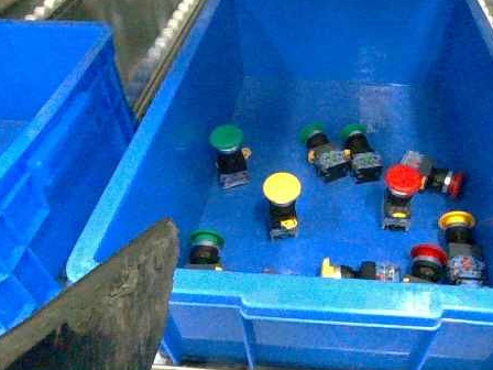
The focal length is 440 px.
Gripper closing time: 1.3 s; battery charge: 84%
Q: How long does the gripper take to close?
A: The gripper takes 1.3 s to close.
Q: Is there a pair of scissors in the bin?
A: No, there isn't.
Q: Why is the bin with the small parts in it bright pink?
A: It isn't pink; it's blue.
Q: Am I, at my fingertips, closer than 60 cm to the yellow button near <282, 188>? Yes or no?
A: yes
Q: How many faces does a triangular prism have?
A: A triangular prism has five faces.
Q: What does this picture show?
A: It shows a blue plastic bin holding scattered push buttons with coloured caps and black bodies, with part of another bin to the left.
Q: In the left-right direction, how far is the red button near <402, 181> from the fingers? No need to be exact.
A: right by 9 cm
